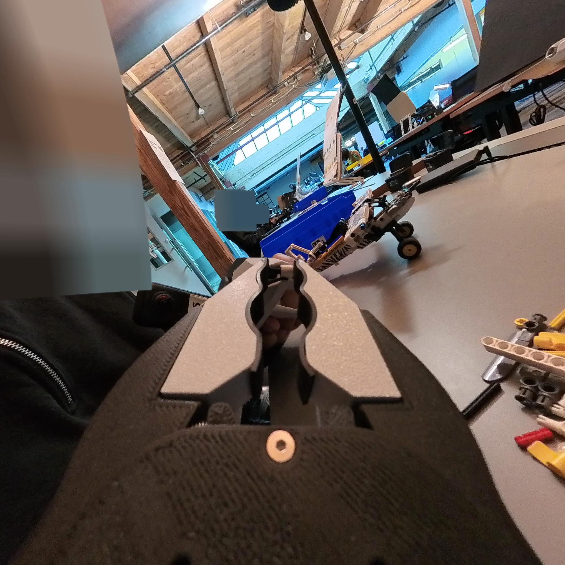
I want to know how far point (482, 408) is from the camera. Answer in centimeters. Number only.
14.3
Check whether the distance from the camera to point (10, 393) is below 30 cm. Write 1 for yes and 0 for no.
1
depth from camera for point (402, 364)
Answer in centimeters. Number only.
7.2
Is the camera more than 20 cm away from point (367, 291)? Write 1 for yes and 0 for no.
1
Could you work out the distance between point (482, 408) and point (367, 291)? Answer in centimeters. Number only.
20.6
Based on this photo, what's the distance between point (493, 55) and point (402, 364)? Answer in centimeters. Number only.
57.6
